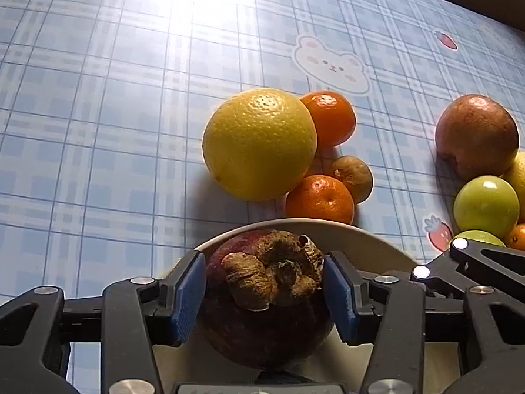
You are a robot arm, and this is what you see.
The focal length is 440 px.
Q1. Tell me how wide the lemon at column 258, row 144 is. Give it in cm. Reply in plain English.
A1. The real-world width of the lemon at column 258, row 144 is close to 5.7 centimeters.

Q2. Tell me the distance from the camera to the small brown fruit at column 346, row 169. Give it in cm. Reply in plain English.
A2. The z-distance from the camera to the small brown fruit at column 346, row 169 is 24.8 centimeters.

Q3. The length of the small orange at column 323, row 198 is what? Give it in cm. Reply in plain English.
A3. Along its longest axis, the small orange at column 323, row 198 measures 3.5 centimeters.

